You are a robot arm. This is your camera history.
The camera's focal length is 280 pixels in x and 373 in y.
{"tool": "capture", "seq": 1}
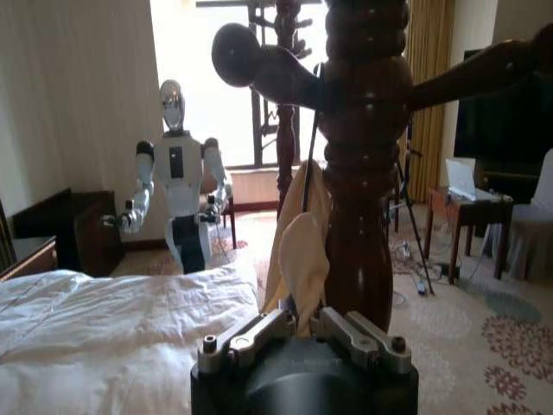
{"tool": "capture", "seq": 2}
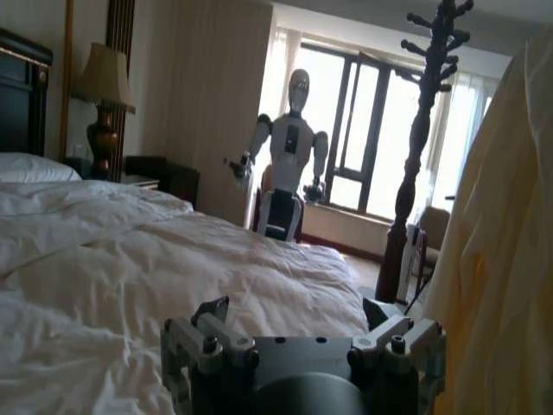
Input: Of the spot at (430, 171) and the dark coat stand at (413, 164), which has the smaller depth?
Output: The dark coat stand at (413, 164)
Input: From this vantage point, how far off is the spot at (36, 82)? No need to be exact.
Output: 1.8 m
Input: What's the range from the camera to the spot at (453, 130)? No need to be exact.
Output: 4.2 m
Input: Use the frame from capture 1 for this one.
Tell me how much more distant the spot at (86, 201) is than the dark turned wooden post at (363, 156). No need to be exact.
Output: 2.7 m
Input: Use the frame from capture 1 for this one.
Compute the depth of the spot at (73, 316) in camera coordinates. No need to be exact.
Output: 1.3 m
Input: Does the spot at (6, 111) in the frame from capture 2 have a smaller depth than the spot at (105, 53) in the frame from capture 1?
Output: Yes
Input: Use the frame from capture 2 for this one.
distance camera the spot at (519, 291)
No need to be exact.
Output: 0.4 m
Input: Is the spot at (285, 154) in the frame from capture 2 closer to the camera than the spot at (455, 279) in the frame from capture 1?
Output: Yes
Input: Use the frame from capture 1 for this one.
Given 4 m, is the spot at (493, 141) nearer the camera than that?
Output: Yes
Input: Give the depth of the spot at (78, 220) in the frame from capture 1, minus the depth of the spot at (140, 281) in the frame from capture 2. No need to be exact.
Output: 1.7 m
